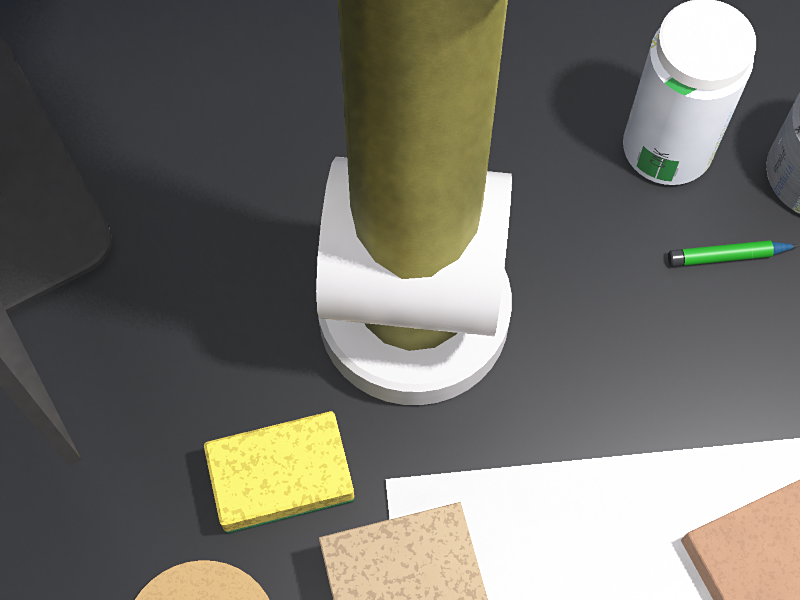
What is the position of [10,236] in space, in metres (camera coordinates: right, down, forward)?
(-0.269, -0.044, 0.921)

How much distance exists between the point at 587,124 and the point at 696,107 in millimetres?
133

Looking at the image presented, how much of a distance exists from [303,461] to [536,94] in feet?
1.078

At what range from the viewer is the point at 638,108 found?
89.5 cm

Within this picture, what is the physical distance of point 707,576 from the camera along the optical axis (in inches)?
32.31

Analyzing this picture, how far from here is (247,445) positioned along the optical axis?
2.770ft

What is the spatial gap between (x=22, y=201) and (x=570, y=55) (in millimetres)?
411

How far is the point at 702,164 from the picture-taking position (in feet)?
3.028

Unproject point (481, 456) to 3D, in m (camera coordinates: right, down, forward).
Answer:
(0.053, 0.102, 0.869)

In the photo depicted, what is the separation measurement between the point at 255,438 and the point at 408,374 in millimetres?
106

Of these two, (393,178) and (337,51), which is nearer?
(393,178)

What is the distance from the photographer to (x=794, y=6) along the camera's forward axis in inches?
39.58

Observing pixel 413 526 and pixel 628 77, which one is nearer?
pixel 413 526

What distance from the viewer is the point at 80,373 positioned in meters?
0.892

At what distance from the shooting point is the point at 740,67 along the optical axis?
820 mm

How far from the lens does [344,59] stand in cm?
61.6

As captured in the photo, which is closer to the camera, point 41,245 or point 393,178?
point 393,178

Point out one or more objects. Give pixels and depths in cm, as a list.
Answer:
- jar (688, 90): 83.4 cm
